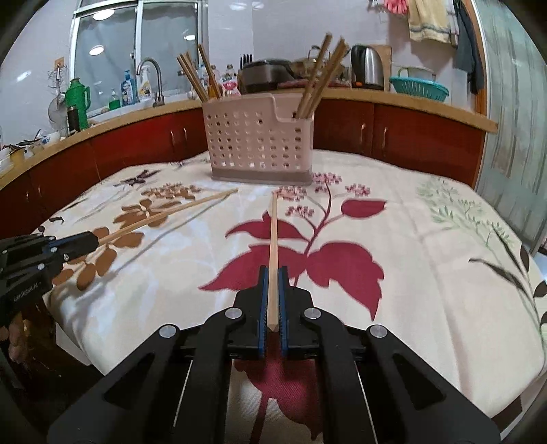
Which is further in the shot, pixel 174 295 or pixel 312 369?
pixel 174 295

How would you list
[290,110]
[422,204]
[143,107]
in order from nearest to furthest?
[422,204]
[290,110]
[143,107]

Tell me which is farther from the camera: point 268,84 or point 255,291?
point 268,84

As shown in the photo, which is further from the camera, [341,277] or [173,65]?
[173,65]

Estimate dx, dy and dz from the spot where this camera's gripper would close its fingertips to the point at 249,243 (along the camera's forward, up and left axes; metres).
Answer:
(0.083, 0.013, 0.025)

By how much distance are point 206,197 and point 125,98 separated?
131.6 cm

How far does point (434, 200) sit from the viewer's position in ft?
0.923

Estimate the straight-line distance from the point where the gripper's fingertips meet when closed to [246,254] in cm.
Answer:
7.5

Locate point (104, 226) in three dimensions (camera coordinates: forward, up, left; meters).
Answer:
(0.255, -0.011, 0.269)

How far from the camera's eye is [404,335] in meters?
0.112

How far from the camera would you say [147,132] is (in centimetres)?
72.5

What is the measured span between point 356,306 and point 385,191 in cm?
23.5

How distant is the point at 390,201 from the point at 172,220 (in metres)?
0.313

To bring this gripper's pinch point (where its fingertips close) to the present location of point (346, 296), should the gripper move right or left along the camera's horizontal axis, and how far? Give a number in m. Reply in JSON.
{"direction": "right", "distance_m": 0.056}

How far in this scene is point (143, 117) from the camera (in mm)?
678

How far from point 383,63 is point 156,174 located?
1.211 meters

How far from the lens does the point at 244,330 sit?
0.073 metres

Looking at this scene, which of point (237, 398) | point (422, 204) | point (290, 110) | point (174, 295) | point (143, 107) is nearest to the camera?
point (237, 398)

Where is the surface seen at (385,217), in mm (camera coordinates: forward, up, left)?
(245, 4, -144)

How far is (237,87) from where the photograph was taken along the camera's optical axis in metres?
1.163

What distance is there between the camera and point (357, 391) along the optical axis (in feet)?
0.134

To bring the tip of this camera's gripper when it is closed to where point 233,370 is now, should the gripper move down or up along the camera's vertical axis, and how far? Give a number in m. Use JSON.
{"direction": "down", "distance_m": 0.057}

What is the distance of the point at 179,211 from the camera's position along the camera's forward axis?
281 mm

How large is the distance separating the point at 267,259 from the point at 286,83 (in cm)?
101.3

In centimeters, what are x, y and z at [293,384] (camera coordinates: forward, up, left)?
(9.5, -9.6, -1.1)

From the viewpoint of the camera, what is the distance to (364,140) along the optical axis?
63.5 cm

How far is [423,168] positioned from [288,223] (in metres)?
0.566
